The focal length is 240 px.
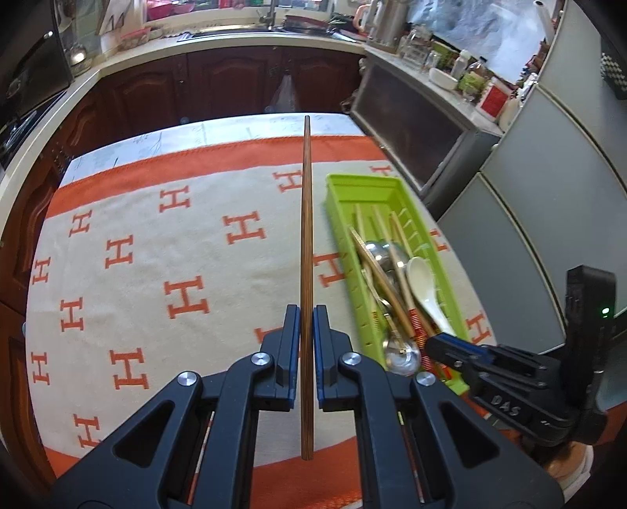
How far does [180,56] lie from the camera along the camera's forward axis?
22.11 inches

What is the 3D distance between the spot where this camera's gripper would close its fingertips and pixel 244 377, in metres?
0.066

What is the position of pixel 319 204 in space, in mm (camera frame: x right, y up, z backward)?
(17, 57, -334)

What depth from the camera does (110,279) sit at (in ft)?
0.715

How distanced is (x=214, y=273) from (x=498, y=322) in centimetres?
74.6

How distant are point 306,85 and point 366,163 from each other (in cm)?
71.4

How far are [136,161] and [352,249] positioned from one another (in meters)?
0.382

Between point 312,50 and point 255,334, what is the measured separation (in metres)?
1.006

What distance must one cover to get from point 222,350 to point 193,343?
0.101ft

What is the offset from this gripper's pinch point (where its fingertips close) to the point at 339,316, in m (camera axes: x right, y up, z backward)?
(0.035, -0.042, -0.122)

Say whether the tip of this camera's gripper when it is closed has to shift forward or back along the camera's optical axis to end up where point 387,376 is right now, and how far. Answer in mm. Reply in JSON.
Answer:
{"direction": "back", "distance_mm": 62}

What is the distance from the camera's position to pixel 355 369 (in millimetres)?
70

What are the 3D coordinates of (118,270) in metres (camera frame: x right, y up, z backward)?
(-0.232, -0.031, -0.227)

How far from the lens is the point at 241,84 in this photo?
0.770m

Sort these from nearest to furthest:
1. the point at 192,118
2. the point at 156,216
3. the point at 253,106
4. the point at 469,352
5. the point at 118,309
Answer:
1. the point at 469,352
2. the point at 118,309
3. the point at 156,216
4. the point at 192,118
5. the point at 253,106

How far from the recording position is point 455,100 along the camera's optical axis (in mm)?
556

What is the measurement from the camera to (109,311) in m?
0.199

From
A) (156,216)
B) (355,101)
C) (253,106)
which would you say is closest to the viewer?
(156,216)

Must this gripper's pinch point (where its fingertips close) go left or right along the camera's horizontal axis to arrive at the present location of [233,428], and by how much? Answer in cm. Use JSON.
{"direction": "left", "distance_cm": 1.9}

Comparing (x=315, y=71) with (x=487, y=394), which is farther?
(x=315, y=71)

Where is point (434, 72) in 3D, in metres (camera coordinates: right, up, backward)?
(0.434, 0.591, -0.576)

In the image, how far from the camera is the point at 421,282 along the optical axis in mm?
262

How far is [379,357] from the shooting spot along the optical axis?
0.622 ft

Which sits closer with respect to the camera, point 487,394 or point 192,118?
point 487,394

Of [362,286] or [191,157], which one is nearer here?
[362,286]

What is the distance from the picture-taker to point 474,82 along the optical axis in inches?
21.97

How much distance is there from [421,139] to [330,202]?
1.993 ft
